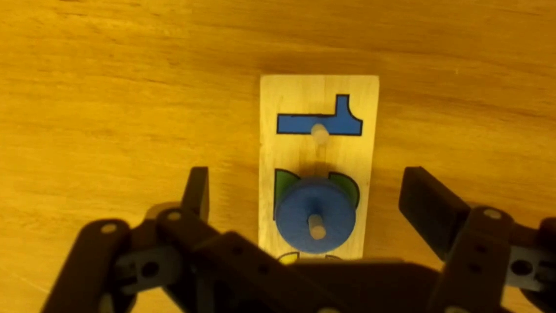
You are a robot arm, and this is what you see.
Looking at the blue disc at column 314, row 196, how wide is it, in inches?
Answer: 1.4 inches.
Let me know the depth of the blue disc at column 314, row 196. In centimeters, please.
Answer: 16.8 centimeters.
